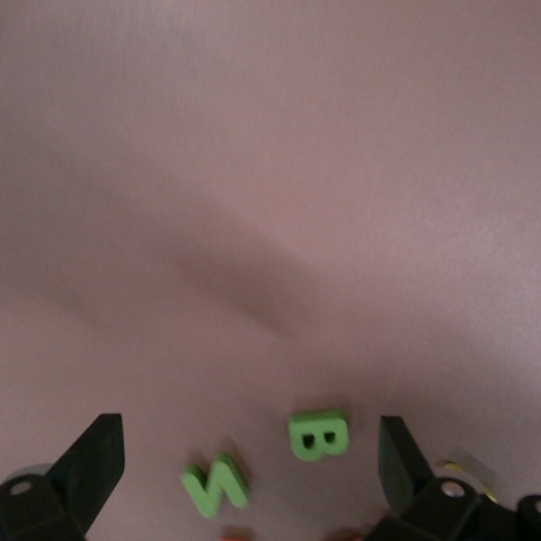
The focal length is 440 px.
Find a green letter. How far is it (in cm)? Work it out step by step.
Location: (205, 490)
Edges: (190, 495), (242, 477)
Span in the image = √((242 - 190)² + (495 - 477)²) = 55 px
Physical span ≈ 3.2 cm
Distance from the camera = focal length × physical span / span in the image = 440 × 3.2 / 55 = 25.6 cm
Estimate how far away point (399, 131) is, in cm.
20.3
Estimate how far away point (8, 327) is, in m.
0.236
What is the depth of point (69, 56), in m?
0.201
